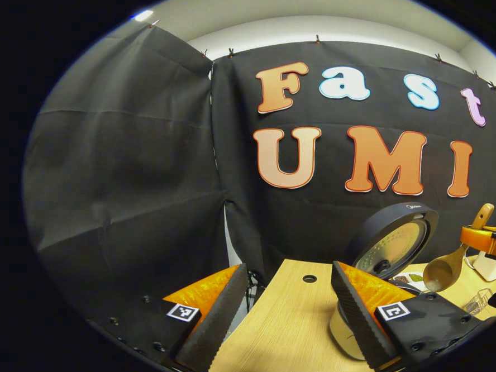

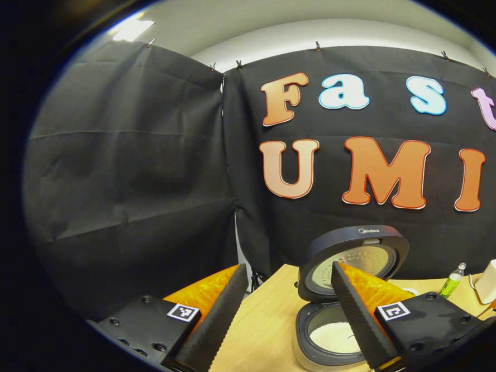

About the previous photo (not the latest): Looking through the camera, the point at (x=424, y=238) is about 22.5 cm away.
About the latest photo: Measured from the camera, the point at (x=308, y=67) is 67.9 cm away.
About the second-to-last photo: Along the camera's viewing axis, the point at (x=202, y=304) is 8.2 cm out.
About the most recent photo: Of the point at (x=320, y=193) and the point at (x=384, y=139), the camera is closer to the point at (x=384, y=139).
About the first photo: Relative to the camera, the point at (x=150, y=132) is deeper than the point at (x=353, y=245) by 35.7 cm.
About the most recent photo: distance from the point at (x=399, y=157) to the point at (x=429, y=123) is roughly 23.4 cm
